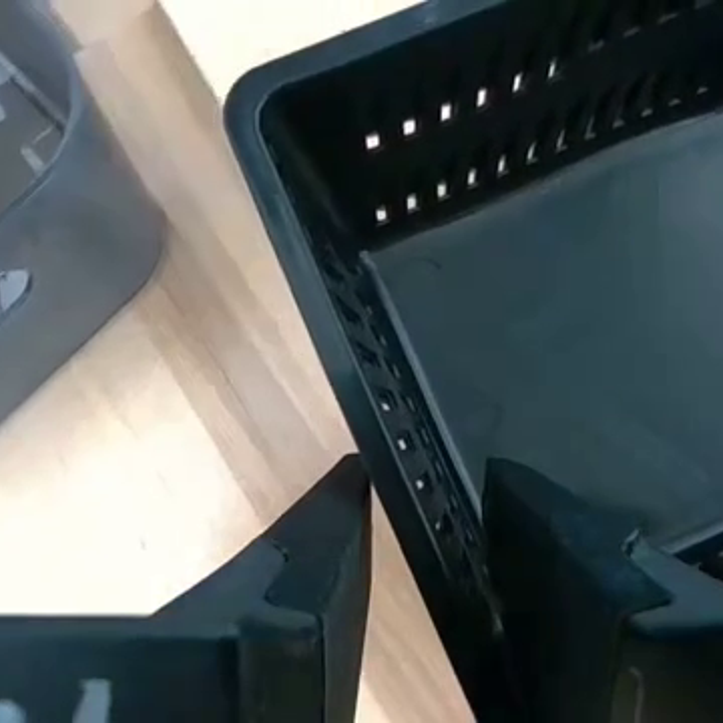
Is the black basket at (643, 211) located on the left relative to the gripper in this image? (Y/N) N
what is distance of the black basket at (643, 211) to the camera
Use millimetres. The depth is 173 millimeters.
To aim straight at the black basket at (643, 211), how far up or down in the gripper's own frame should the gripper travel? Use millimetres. Estimate: 33 millimeters up.
